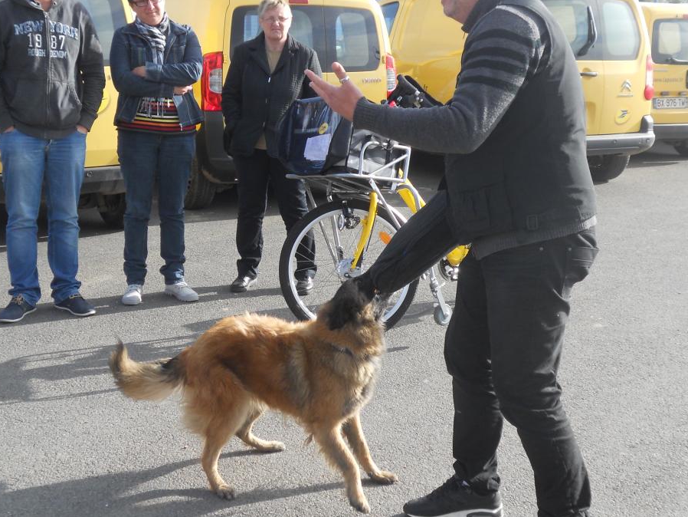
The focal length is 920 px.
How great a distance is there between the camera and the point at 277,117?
634 centimetres

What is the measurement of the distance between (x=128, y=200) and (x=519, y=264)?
402 centimetres

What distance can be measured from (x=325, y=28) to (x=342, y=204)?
3.62 m

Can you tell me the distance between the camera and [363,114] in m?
2.92

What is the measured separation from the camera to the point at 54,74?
5830 mm

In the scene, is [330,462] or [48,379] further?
[48,379]

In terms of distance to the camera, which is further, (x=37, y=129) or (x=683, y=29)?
(x=683, y=29)

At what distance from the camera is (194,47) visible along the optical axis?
20.5ft

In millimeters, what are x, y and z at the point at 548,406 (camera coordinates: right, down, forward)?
(685, 497, 3050)

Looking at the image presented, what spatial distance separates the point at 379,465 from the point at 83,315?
2762 mm

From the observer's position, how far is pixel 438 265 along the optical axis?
5844 millimetres

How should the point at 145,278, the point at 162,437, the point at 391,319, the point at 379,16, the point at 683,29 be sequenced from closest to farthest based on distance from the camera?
the point at 162,437, the point at 391,319, the point at 145,278, the point at 379,16, the point at 683,29

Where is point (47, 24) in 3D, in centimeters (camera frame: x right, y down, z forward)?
(-183, -145, 580)

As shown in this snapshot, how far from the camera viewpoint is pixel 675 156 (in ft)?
46.1

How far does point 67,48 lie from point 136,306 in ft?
5.64

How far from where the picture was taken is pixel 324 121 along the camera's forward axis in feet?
18.8

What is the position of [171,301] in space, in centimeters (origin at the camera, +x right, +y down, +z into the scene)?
(-120, 30, 640)

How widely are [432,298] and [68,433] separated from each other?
9.82ft

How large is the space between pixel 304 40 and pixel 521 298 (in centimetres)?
626

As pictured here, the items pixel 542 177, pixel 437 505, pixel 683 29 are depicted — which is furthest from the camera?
pixel 683 29

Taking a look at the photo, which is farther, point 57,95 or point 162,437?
point 57,95

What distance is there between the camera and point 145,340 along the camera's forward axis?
5.62 m

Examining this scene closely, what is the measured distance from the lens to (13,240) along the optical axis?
600cm
